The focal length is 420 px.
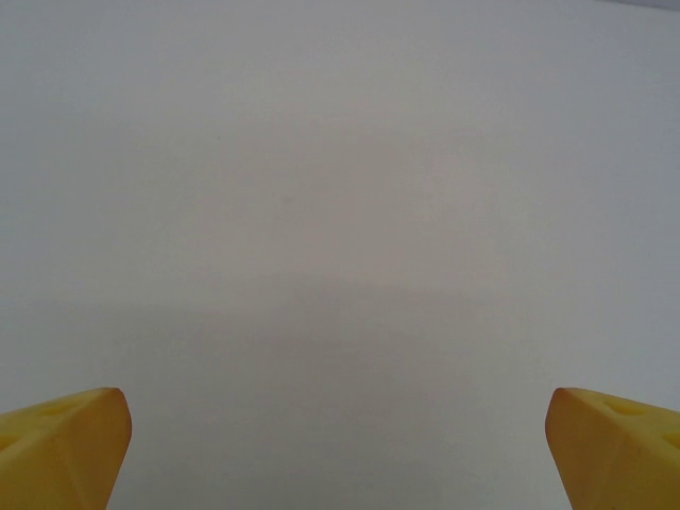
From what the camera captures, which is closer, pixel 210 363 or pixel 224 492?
pixel 224 492

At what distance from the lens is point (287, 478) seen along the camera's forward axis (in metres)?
0.134

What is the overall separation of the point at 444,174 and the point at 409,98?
0.060 metres

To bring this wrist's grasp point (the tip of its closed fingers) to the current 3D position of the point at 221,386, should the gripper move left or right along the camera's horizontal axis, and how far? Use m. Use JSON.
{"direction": "left", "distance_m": 0.043}

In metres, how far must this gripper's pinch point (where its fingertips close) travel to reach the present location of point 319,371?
0.061

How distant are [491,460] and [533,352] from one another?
0.154ft

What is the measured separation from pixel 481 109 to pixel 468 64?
4.4 cm

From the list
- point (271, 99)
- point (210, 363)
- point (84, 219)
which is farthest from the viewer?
point (271, 99)

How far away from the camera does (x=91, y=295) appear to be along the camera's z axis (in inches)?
6.29

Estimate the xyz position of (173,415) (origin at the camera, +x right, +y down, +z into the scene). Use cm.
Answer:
(-5.5, 5.5, 14.0)

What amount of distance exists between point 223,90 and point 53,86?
0.291 ft

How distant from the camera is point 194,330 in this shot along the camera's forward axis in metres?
0.157

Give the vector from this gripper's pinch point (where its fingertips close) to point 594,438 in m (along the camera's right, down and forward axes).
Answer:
(0.047, 0.000, -0.015)

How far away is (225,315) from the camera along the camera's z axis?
16.1 cm

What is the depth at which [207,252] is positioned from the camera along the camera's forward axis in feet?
0.575

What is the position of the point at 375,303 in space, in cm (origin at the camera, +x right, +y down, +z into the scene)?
(1.6, 2.0, 17.0)

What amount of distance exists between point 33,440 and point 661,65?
0.388m

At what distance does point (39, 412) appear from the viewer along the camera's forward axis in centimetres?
7.8

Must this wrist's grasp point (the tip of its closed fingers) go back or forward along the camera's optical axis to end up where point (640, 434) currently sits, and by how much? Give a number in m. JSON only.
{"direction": "back", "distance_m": 0.024}

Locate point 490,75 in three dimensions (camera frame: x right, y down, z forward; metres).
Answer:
(0.097, -0.113, 0.261)

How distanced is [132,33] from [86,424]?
0.820ft

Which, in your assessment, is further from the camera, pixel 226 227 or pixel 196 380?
pixel 226 227

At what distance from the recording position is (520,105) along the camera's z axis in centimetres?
24.8

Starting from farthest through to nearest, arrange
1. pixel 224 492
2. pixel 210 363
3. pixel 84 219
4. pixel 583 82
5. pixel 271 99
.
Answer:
pixel 583 82 → pixel 271 99 → pixel 84 219 → pixel 210 363 → pixel 224 492

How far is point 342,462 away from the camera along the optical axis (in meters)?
0.138

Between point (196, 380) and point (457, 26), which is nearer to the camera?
point (196, 380)

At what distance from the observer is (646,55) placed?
292mm
